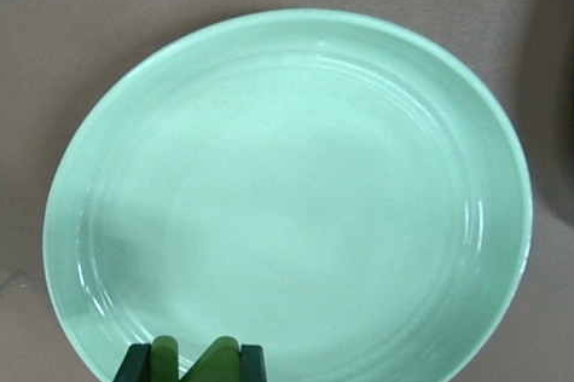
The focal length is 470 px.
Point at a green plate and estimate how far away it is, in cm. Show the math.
Pixel: (317, 195)
Edge pixels: (57, 170), (528, 249)
Span in the image = √((528 − 57)² + (249 − 170)²) = 478 px
Real span ≈ 18.9 cm
Depth = focal length × real span / span in the image = 470 × 18.9 / 478 = 18.6 cm
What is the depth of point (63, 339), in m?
0.23
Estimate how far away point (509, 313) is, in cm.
23.9
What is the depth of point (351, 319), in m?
0.23
